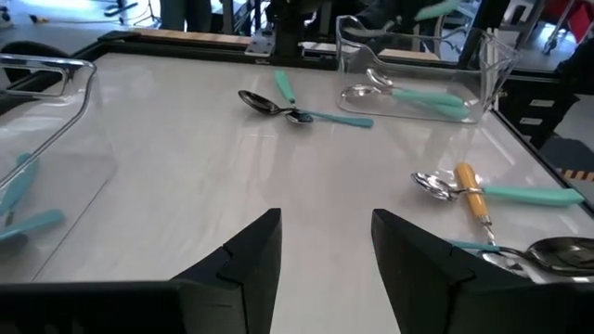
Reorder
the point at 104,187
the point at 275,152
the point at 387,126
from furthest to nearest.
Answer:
the point at 387,126, the point at 275,152, the point at 104,187

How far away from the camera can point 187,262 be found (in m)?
0.25

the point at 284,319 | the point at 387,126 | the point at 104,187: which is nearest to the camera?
the point at 284,319

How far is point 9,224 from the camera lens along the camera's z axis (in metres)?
0.24

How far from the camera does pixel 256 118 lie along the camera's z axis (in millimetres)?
432

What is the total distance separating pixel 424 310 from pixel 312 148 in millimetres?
318

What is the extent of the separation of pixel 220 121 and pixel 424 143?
284mm

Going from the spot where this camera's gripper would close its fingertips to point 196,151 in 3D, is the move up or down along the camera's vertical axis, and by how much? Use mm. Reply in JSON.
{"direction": "up", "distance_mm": 42}

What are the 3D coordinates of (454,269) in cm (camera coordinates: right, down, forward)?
(3.3, 2.1, 6.3)

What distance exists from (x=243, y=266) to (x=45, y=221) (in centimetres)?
27.9

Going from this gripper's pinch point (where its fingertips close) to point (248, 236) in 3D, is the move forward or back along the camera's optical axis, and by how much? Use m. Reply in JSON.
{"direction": "back", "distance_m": 0.028}

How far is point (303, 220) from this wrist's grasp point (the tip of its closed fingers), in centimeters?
18.4

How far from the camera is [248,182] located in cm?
32.6

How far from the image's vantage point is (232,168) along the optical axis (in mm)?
343

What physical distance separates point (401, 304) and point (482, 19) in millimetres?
594

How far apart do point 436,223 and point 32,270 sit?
35.2 centimetres

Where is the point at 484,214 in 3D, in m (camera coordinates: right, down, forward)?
(0.188, 0.045, 0.303)

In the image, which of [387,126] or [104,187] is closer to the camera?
[104,187]

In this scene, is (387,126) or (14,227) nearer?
(14,227)

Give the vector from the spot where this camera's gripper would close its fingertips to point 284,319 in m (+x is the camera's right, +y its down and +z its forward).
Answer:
(-0.021, 0.089, 0.107)

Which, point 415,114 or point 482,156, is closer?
point 482,156

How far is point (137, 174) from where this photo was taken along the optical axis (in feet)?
1.06

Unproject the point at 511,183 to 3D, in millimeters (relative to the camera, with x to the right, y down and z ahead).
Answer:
(255, 15, 358)

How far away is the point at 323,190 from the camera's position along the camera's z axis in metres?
0.33

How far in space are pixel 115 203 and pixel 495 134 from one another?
50.6cm

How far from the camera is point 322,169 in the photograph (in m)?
0.35

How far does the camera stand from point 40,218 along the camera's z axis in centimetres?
25.3
